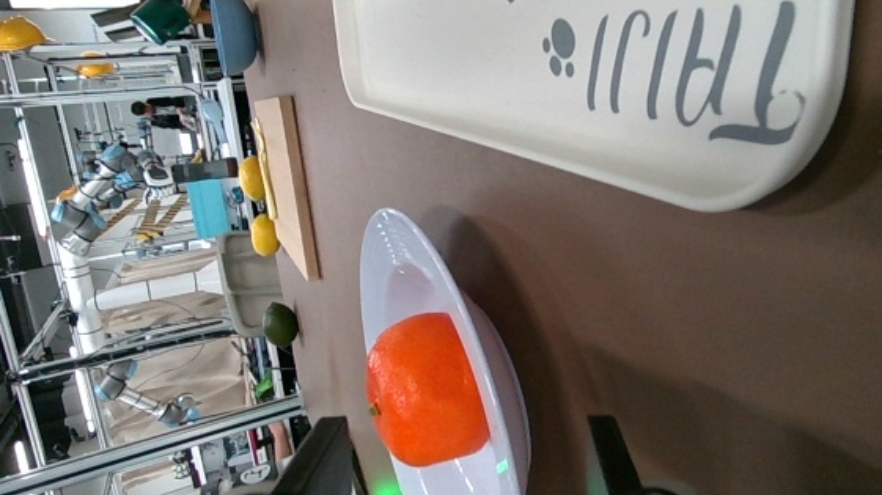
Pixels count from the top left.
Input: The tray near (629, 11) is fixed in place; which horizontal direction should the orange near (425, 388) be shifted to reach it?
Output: right
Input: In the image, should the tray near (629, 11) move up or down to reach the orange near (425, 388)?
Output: down
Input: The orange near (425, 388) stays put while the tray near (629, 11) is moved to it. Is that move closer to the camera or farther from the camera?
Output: farther
